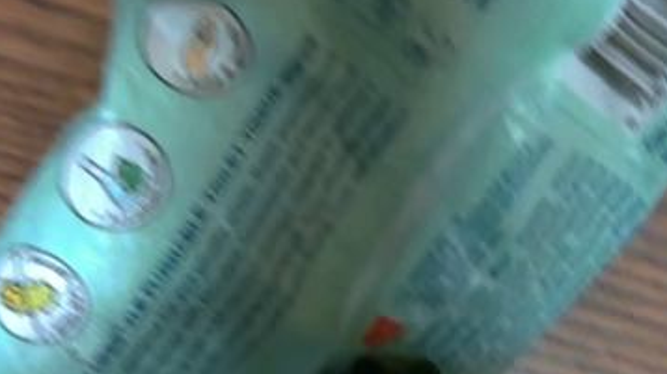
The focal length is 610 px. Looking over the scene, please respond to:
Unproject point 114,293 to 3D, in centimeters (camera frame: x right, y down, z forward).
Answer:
(-3.3, 1.6, 9.8)

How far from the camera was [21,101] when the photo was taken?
115mm

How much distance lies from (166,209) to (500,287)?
0.169 feet

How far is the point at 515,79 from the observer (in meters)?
0.081

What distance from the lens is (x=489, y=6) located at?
80mm

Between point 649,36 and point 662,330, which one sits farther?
point 662,330

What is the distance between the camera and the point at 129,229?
3.77 inches

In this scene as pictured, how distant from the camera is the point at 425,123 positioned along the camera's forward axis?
0.283ft

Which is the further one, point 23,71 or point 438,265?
point 23,71

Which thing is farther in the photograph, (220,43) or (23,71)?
(23,71)

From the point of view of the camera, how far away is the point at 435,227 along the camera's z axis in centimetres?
8.9

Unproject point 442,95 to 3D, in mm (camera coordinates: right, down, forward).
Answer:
(16, -13, 85)

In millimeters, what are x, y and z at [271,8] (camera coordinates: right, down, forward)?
(-9, -25, 86)

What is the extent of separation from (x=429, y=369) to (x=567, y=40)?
0.050 m

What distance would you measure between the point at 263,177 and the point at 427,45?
3.1 centimetres

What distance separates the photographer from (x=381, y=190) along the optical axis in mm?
90

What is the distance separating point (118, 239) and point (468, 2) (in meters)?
0.063

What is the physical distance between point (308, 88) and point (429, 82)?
17 mm

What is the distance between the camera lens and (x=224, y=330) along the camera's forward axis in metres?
0.098

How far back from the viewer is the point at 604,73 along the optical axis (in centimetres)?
7.9
